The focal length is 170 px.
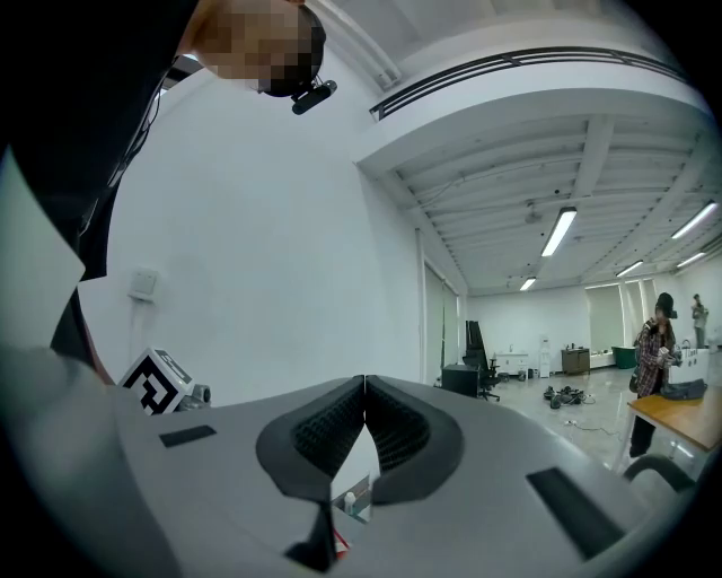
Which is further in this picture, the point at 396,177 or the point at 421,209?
the point at 421,209

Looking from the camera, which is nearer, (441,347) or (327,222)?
(327,222)

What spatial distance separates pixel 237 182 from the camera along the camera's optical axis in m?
0.50

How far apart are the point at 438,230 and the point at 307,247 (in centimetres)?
210.8

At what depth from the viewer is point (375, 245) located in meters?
1.20

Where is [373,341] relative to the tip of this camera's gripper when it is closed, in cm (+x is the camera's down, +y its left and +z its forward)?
(26.7, -6.7, 96.9)

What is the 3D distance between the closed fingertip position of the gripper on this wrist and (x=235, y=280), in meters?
0.60

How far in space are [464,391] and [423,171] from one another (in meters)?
2.25

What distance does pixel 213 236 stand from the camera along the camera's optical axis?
45.0 centimetres

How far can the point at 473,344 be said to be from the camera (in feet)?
13.38

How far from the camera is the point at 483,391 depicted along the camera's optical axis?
2862mm

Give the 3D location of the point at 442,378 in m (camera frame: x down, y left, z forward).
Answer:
(0.969, -0.873, 1.691)

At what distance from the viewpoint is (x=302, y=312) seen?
0.70m

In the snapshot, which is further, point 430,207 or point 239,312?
point 430,207

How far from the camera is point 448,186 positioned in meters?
1.42

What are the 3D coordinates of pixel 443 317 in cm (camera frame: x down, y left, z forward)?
(51.2, -157.5, 319.2)

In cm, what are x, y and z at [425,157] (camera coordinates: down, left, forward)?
(-117.3, -53.3, 121.3)

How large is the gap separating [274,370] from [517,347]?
5687 mm

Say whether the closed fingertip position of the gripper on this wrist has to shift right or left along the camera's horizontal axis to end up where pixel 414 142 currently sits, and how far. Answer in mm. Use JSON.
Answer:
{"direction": "right", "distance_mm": 336}

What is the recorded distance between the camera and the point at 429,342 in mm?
2448

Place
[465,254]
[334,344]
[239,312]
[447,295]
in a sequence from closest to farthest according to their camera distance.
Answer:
[239,312]
[334,344]
[465,254]
[447,295]

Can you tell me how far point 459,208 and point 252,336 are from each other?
226.0cm

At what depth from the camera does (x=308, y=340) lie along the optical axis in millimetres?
708

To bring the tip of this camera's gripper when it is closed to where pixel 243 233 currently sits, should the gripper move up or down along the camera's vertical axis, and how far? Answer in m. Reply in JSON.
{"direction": "up", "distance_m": 0.269}

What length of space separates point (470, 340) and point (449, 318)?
132.6cm

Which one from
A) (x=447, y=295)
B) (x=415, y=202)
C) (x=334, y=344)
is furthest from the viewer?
(x=447, y=295)

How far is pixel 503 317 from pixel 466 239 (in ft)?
10.81
